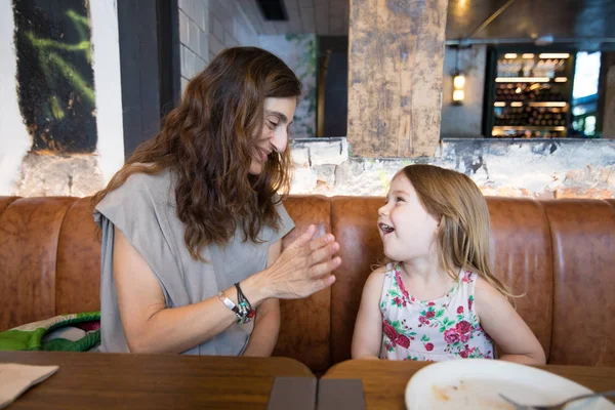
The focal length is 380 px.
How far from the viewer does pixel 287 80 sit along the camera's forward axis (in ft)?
3.66

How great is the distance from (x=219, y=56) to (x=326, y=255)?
67 centimetres

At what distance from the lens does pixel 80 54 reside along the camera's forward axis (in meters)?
2.01

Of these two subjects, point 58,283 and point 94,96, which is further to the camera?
point 94,96

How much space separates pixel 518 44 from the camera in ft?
24.4

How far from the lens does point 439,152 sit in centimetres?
186

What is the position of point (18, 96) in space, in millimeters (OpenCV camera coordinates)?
(-1525, -572, 2020)

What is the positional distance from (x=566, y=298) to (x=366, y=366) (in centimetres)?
120

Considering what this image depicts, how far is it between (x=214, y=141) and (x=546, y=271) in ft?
4.30

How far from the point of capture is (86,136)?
2.05 m

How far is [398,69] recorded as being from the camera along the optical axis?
181cm

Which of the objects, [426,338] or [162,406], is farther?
[426,338]

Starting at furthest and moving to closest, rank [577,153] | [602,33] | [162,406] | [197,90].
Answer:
[602,33]
[577,153]
[197,90]
[162,406]

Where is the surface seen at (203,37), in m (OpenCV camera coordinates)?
(-0.70, -1.13, 2.57)

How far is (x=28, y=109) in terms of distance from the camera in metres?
2.04

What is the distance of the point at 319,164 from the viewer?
1925mm

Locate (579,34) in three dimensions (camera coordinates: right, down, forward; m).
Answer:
(5.03, -3.16, 7.07)

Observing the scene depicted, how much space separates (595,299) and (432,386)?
1.24 meters

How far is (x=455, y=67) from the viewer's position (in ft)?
26.0

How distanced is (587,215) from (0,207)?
2.40m

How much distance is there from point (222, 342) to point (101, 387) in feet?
2.08

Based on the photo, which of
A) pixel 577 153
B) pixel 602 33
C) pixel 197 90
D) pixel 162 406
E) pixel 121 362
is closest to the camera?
pixel 162 406

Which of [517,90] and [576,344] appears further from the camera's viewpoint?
[517,90]
